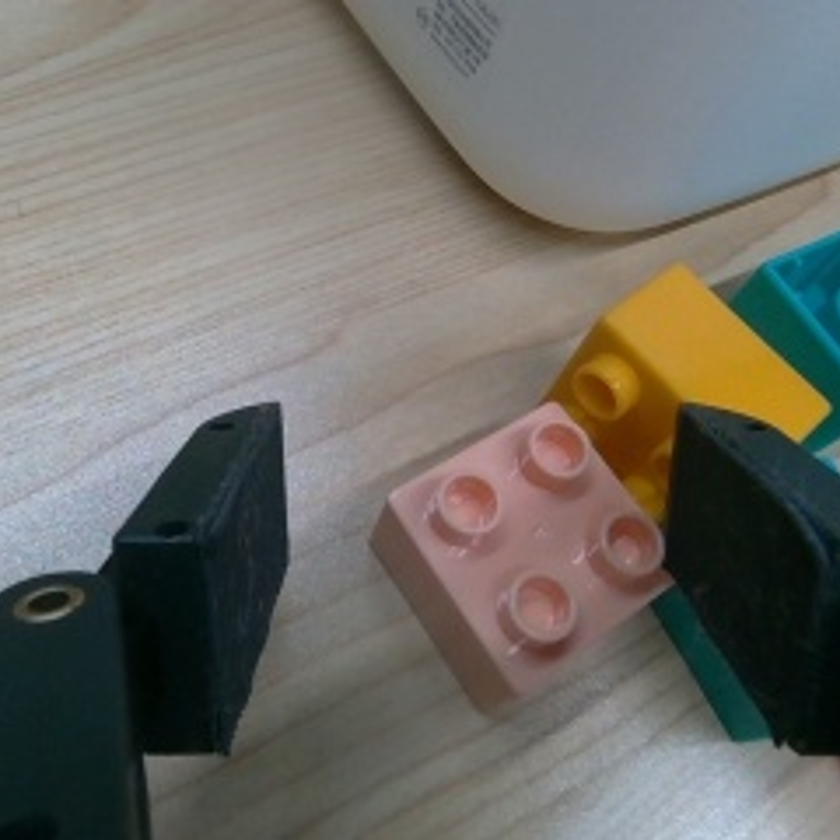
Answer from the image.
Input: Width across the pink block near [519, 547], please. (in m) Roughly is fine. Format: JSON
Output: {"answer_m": 0.03}
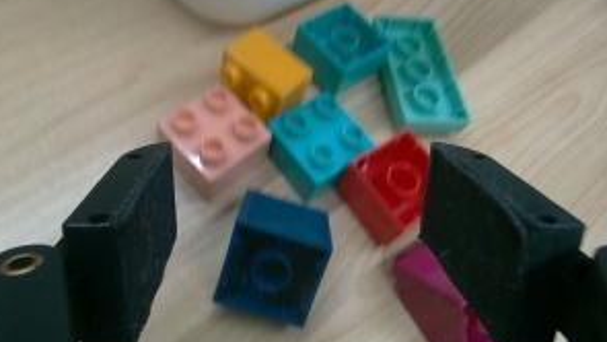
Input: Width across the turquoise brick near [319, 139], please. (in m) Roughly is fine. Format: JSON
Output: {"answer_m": 0.03}
